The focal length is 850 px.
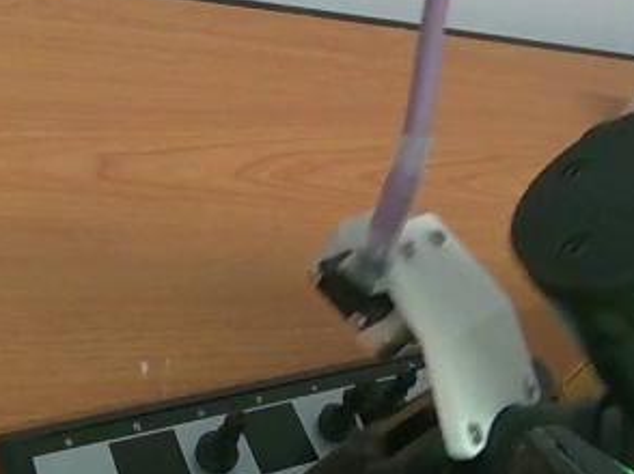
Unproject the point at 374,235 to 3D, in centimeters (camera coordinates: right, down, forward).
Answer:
(1.6, -0.1, 25.2)

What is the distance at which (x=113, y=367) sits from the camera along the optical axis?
0.410 metres

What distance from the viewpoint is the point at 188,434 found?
1.259 ft

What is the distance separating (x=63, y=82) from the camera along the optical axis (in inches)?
21.07

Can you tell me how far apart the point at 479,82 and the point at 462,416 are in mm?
538

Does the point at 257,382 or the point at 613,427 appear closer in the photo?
the point at 613,427

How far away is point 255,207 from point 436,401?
0.970ft

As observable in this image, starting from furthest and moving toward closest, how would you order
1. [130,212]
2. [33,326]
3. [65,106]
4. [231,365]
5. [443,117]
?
[443,117]
[65,106]
[130,212]
[231,365]
[33,326]

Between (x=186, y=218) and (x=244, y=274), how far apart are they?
0.049 m

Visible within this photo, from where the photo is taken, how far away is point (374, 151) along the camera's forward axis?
613 millimetres

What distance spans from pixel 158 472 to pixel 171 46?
13.60 inches

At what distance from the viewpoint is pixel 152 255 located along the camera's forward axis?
18.41 inches

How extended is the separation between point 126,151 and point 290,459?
22.2 cm

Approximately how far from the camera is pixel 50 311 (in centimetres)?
41.7

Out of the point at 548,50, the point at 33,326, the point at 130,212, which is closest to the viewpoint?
the point at 33,326

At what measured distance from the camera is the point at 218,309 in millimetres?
461

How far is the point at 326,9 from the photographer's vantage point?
2.522ft

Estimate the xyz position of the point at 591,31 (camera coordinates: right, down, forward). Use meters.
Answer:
(0.285, -0.216, 0.899)

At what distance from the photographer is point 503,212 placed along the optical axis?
2.042 ft

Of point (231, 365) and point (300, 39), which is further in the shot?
point (300, 39)

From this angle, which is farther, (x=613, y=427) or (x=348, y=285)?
(x=348, y=285)

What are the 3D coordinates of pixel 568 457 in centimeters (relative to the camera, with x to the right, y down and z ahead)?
(2.4, 2.1, 8.5)

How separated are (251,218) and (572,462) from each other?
43.9 centimetres
